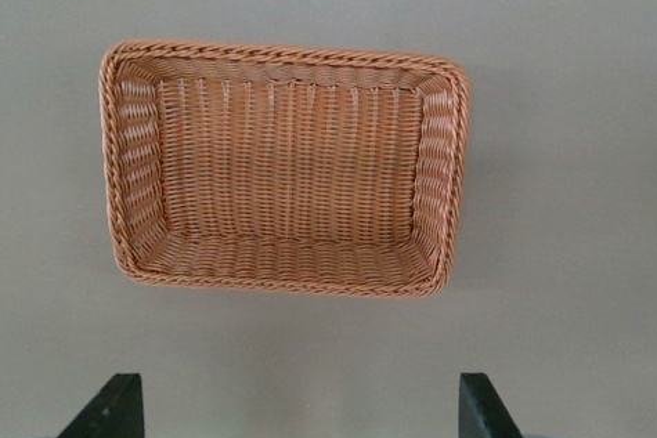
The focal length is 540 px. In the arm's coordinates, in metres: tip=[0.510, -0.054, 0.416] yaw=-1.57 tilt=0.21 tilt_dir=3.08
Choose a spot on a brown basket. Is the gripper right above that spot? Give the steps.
Brown basket: pixel (287, 169)
Spot straight below the gripper: (331, 127)
Offset right in the picture ≈ -0.047 m
Offset up in the picture ≈ -0.044 m
Picture right, in the arm's axes = (cos(yaw), sin(yaw)) = (cos(-1.57), sin(-1.57)) = (0.001, -1.000)
Picture up, in the arm's axes = (-sin(yaw), cos(yaw)) = (1.000, 0.001)
Move = offset right × picture right + offset up × picture up = -0.047 × (0.001, -1.000) + (-0.044) × (1.000, 0.001) = (-0.044, 0.047) m
Goal = tip + move = (0.510, -0.054) + (-0.044, 0.047) = (0.466, -0.007) m
Distance to move = √((-0.044)² + 0.047²) = 0.064 m
Lined up (within 0.02 m)? 0.064 ≥ 0.02, so no
